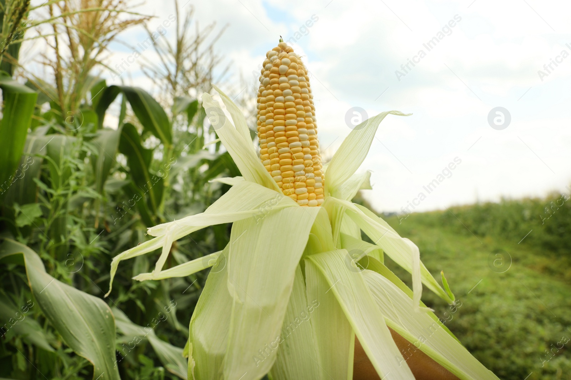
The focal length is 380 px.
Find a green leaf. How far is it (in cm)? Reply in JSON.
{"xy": [140, 166], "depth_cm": 77.7}
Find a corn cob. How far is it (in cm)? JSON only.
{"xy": [289, 127], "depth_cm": 36.7}
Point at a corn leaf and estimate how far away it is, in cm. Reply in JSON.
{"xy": [210, 216], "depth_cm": 31.5}
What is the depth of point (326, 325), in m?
0.303
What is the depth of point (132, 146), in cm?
77.3
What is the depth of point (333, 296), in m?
0.313
